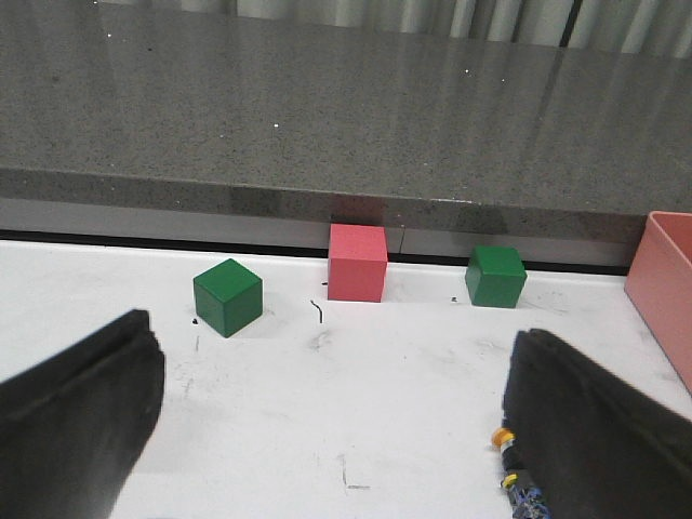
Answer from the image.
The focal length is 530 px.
Relative to the camera, pixel [523, 494] is deeper than pixel [103, 407] by 313mm.
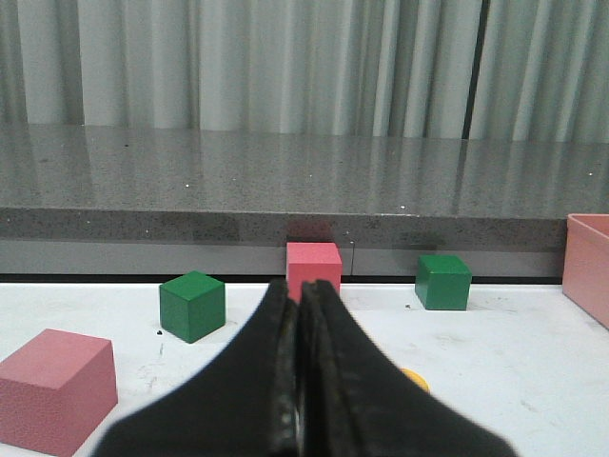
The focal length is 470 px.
Relative to the camera, pixel [291, 44] is deeper than pixel [486, 245] by 507mm.
